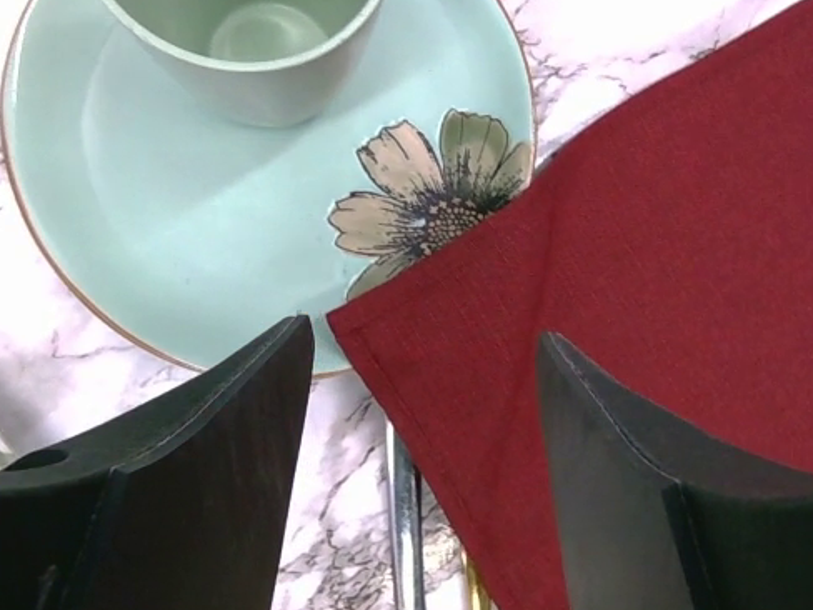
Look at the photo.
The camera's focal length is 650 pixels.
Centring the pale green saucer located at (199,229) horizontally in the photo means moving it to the right.
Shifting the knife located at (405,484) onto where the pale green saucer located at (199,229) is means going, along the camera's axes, 79 mm left, 104 mm up and 16 mm back.
